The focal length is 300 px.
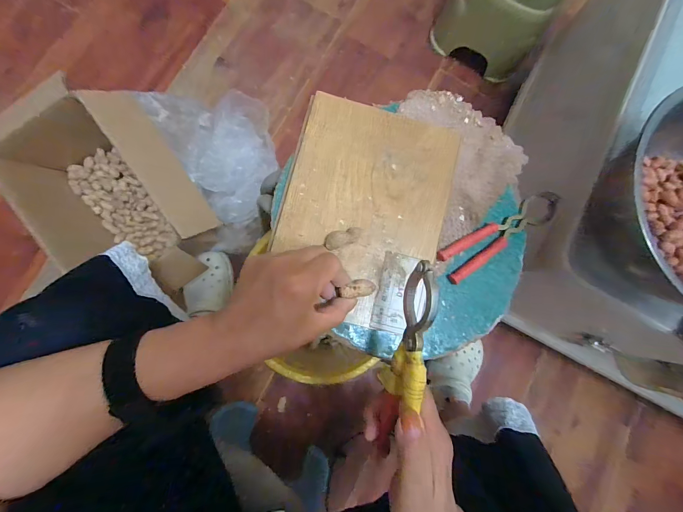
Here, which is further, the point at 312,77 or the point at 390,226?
the point at 312,77

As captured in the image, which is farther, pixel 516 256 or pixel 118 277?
pixel 118 277

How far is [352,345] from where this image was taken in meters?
0.313

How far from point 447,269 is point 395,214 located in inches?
3.25

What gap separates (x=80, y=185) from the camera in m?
0.605

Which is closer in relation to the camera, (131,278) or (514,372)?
(131,278)

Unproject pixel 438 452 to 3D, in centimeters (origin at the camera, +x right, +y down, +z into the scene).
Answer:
(7.4, 14.9, 22.8)

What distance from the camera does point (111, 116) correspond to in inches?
18.70

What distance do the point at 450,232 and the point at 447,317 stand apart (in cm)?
9.2

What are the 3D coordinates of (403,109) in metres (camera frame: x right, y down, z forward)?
(0.070, -0.166, 0.341)

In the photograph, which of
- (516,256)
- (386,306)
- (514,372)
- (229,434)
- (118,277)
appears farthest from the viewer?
(514,372)

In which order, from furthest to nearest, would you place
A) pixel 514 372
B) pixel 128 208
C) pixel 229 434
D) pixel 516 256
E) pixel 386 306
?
pixel 514 372
pixel 128 208
pixel 229 434
pixel 516 256
pixel 386 306

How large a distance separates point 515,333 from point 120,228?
97.8cm

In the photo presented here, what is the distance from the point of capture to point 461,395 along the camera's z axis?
0.638 m

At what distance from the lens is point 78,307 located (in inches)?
13.01

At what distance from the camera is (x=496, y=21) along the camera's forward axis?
0.763 m

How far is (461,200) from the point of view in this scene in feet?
1.103

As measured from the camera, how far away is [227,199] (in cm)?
62.7

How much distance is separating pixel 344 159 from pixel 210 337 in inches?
8.36

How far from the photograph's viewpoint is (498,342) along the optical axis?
82.8cm

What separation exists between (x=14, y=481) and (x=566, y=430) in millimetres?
1093

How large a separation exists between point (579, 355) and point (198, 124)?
3.527 ft

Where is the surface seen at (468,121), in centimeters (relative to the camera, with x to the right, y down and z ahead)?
(14.5, -15.4, 34.4)
